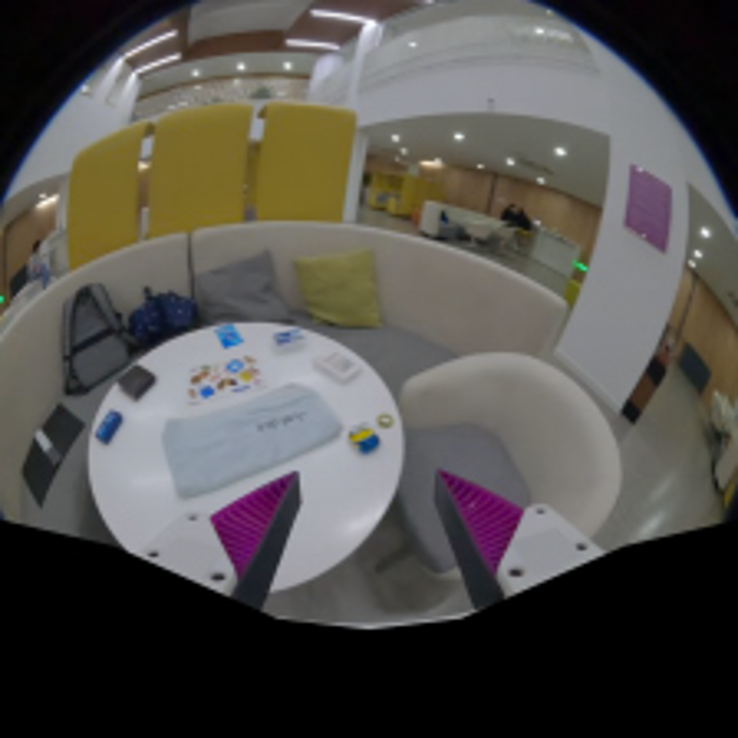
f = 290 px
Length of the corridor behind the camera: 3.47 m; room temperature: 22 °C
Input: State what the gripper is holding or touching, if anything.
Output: The gripper is open and isn't holding anything.
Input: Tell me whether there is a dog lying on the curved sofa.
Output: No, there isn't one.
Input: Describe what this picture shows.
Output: A fisheye view of an indoor lounge shows a round white table with a folded pale cloth and small items on it, surrounded by a curved cream sofa with cushions and bags and a matching chair.
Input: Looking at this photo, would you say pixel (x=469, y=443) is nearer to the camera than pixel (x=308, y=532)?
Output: No
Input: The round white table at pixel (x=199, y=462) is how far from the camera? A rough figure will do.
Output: 48cm
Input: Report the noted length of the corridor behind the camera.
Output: The corridor behind the camera is noted as 3.47 m long.
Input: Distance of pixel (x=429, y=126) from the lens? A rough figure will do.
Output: 389cm
